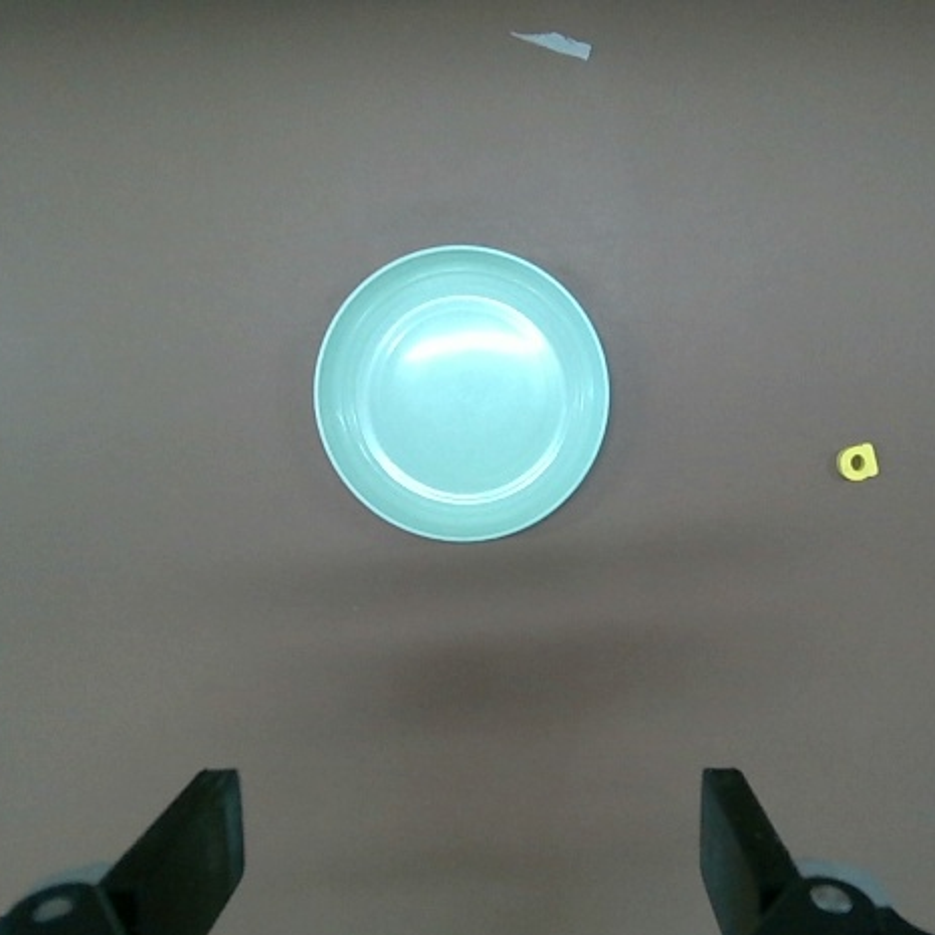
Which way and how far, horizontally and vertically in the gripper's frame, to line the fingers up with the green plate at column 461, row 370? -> 3.3 cm to the left; 11.2 cm up
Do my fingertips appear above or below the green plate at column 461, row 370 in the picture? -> below
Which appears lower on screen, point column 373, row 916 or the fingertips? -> point column 373, row 916
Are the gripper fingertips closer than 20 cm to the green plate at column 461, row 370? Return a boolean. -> false
